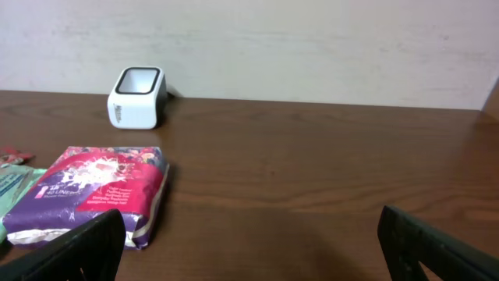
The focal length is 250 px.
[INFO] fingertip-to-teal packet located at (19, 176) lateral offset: Left: 279 millimeters
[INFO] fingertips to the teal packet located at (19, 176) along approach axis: 186 millimeters
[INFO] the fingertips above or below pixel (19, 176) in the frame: Below
